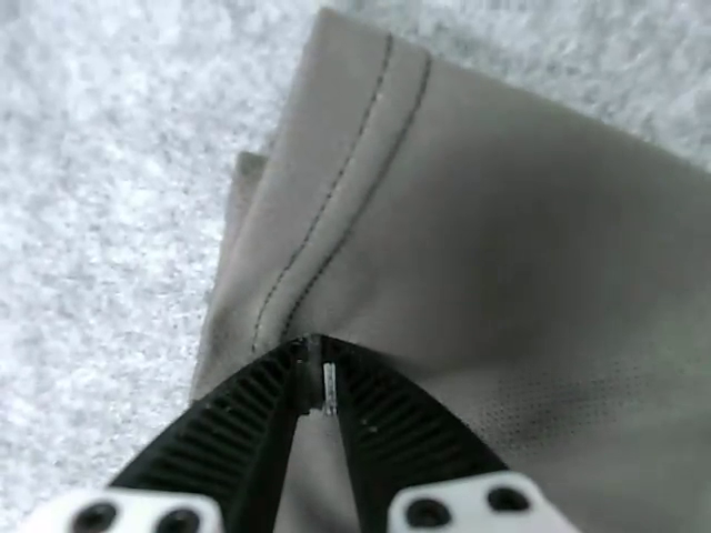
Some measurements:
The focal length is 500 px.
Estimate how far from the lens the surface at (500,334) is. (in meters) 0.112 meters.
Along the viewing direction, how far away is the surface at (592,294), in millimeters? 107 millimeters.
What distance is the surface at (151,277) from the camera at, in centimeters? 10.3 centimeters.
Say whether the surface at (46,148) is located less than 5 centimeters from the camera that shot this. Nope.
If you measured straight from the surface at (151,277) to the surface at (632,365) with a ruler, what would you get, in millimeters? 106 millimeters.
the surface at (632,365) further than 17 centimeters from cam Nope.
